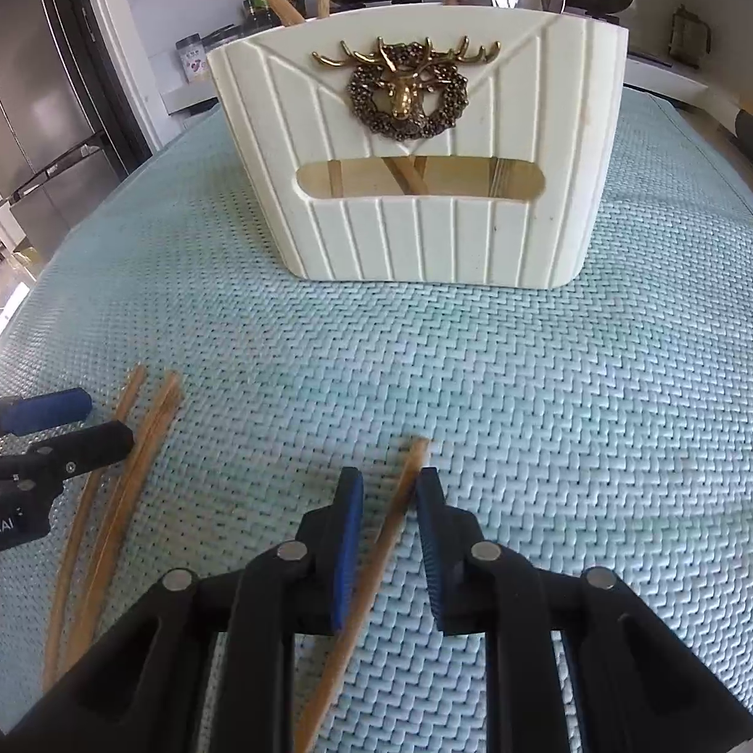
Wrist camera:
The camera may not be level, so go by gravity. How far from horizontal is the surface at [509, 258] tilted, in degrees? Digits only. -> 90
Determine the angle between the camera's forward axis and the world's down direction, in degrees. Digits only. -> 34
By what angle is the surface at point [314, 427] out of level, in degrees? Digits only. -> 0
